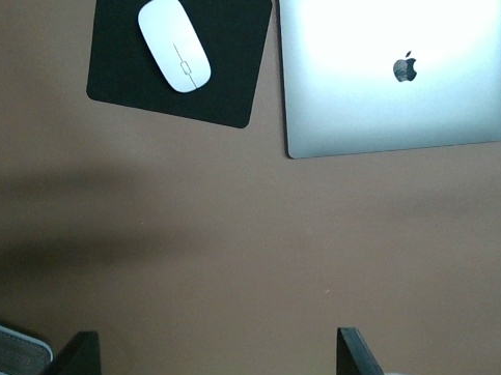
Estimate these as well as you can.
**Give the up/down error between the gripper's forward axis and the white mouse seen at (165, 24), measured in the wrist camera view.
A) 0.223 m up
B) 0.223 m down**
A

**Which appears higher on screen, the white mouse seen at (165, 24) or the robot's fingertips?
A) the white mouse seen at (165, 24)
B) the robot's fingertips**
A

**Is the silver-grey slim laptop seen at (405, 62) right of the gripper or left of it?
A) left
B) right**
B

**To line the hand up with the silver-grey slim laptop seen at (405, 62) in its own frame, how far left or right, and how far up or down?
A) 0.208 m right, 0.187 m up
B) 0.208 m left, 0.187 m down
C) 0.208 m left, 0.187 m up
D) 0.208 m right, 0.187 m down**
A

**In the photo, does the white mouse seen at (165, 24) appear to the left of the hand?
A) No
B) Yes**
B

